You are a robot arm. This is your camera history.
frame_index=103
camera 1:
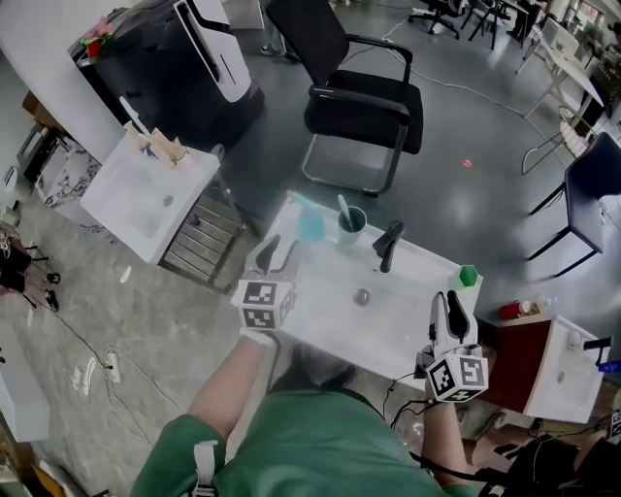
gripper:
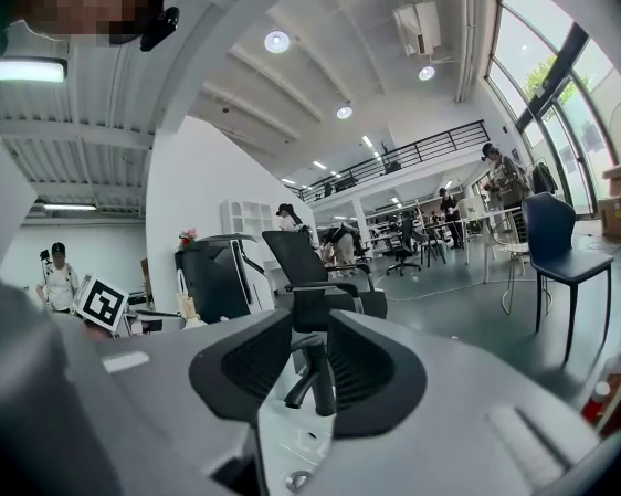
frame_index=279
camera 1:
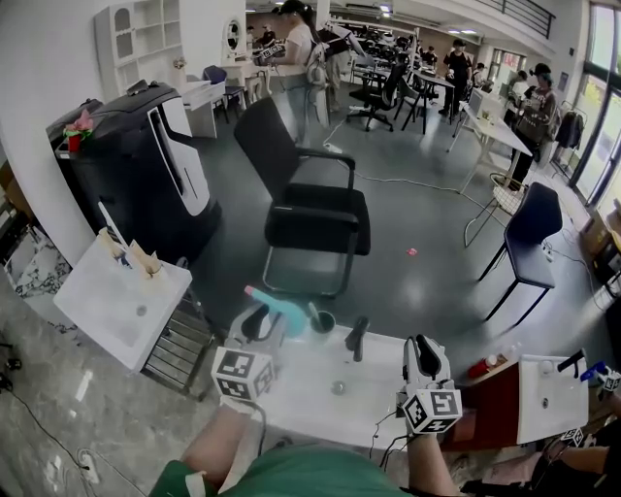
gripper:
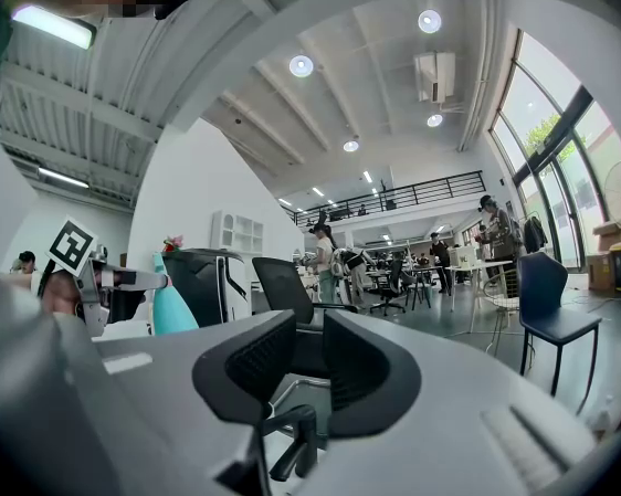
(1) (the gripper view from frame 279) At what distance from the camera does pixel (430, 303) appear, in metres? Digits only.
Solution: 2.77
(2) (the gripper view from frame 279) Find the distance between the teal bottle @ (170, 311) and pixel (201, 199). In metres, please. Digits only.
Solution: 2.49
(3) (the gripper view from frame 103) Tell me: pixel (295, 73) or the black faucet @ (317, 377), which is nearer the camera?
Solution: black faucet @ (317, 377)
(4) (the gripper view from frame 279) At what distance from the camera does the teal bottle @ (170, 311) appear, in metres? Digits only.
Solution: 0.21
